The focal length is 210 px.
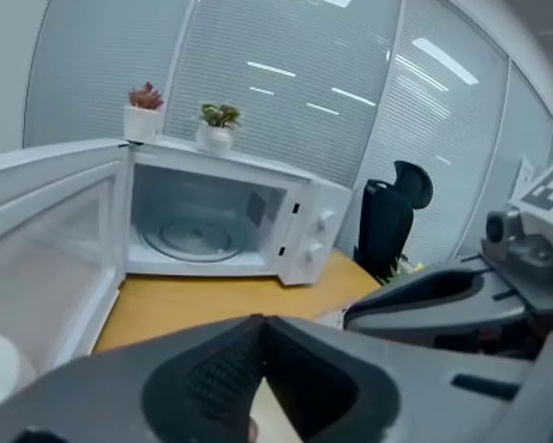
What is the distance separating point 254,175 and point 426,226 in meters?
1.458

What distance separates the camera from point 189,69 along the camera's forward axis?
877 millimetres

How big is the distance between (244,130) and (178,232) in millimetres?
725

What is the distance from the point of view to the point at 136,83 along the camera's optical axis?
85.3 centimetres

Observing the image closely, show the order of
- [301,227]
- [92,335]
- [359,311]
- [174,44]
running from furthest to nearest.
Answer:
1. [174,44]
2. [301,227]
3. [92,335]
4. [359,311]

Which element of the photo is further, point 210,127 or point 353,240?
point 353,240

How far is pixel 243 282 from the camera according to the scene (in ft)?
1.533

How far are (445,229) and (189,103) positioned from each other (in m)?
1.870

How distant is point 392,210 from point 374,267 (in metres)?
0.290

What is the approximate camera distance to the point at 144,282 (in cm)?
36.4

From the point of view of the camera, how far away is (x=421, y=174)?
760 millimetres

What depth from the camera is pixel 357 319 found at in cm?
12.3

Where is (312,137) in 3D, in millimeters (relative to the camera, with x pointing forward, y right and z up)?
(1059, 191, 439)

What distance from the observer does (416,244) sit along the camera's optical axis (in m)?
1.372

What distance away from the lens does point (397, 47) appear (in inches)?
35.32

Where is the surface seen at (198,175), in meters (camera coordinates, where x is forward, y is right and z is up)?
(0.593, -0.231, 0.135)

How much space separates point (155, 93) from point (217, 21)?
0.978 metres

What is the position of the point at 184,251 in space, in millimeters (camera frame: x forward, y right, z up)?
(430, -196, -66)

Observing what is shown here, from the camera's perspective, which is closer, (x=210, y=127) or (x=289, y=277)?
(x=210, y=127)

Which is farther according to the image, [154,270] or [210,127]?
[154,270]

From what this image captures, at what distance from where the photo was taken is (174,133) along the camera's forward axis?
0.990 meters

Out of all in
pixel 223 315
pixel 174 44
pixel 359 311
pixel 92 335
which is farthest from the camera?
pixel 174 44

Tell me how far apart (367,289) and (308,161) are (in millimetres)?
738
